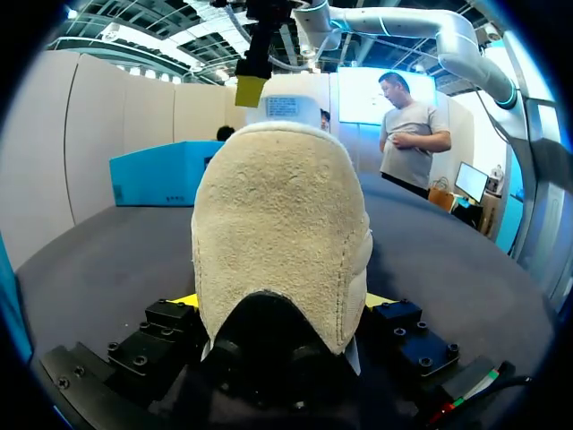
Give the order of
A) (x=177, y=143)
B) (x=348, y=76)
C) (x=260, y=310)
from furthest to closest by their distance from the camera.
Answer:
(x=348, y=76) > (x=177, y=143) > (x=260, y=310)

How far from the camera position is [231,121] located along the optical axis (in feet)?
7.736

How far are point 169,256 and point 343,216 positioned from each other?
0.206 meters

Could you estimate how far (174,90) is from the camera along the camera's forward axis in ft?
5.559

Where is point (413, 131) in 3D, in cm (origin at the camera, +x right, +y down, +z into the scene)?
(73.6, -50.6, 81.7)

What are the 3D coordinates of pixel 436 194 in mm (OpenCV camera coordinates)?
(1375, -222, 1305)

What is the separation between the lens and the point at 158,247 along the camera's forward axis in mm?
210

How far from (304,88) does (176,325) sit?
2522 millimetres

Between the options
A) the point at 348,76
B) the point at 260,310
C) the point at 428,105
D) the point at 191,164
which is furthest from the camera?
the point at 348,76

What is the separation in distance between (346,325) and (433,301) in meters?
0.129

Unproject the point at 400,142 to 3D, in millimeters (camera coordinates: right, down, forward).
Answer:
(654, -432, 863)

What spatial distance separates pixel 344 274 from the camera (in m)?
0.072

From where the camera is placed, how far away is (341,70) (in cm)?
149.8

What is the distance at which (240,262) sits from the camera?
0.071 meters

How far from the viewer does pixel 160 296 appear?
0.132 metres

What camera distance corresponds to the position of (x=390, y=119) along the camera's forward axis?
97.3cm

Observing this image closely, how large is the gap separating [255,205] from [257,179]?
1.0 centimetres

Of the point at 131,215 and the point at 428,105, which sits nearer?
the point at 131,215

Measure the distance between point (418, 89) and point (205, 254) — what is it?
2.124 meters

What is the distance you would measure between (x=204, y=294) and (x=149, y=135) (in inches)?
93.40

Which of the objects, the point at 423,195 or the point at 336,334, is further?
the point at 423,195

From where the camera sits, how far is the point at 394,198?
1.548ft

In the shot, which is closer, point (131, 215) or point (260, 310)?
point (260, 310)
